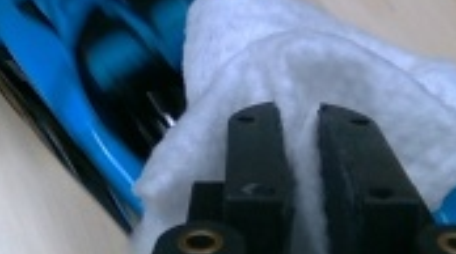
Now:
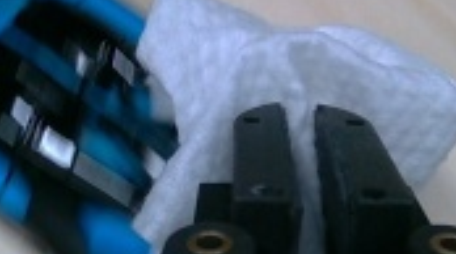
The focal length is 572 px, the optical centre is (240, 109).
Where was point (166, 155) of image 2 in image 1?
hidden
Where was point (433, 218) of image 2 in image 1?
out of view
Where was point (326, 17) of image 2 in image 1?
out of view
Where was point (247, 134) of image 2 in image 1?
on the gripper
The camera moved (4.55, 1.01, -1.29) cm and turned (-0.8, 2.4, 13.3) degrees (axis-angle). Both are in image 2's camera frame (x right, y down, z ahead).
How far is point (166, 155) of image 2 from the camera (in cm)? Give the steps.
Same point in image 1: hidden, so can't triangulate
Depth ~ 13.2 cm
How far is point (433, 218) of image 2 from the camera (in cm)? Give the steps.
Same point in image 1: out of view, so can't triangulate
Depth ~ 15.2 cm
